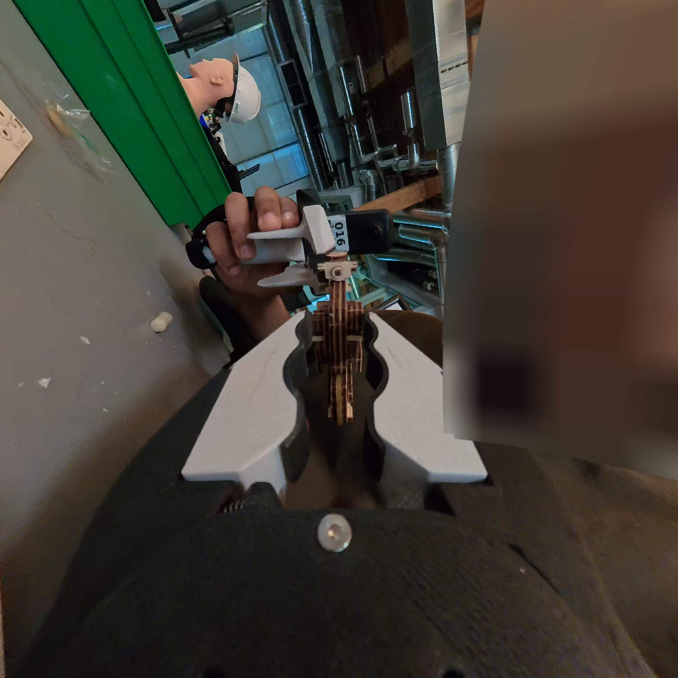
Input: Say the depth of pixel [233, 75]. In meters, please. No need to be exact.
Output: 1.3 m.
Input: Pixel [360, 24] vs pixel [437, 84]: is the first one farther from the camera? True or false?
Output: True.
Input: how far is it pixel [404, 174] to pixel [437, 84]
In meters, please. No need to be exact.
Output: 1.5 m.
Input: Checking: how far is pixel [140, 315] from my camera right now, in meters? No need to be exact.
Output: 0.2 m.
